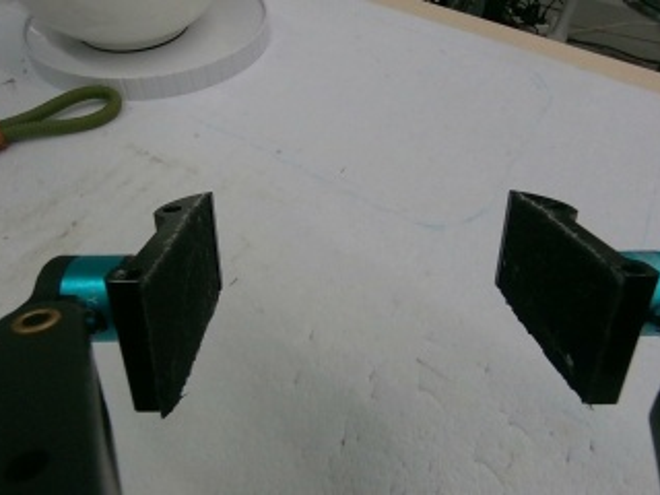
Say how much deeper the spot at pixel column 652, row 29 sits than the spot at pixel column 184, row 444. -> About 165.8 centimetres
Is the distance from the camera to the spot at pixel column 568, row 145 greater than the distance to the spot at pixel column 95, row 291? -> Yes
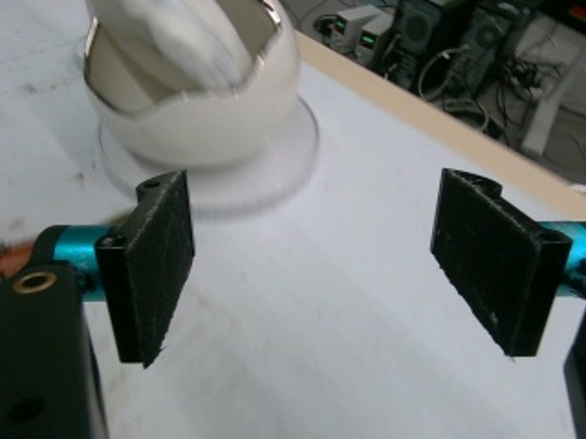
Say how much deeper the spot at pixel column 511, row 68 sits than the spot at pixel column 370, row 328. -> About 146.2 centimetres
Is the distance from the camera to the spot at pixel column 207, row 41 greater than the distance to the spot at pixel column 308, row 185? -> No
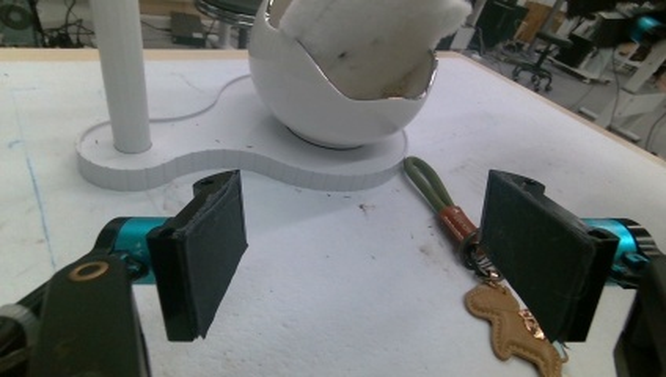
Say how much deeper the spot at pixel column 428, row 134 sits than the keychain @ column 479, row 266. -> About 14.6 centimetres
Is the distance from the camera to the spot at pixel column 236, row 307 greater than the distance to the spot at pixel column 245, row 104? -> No
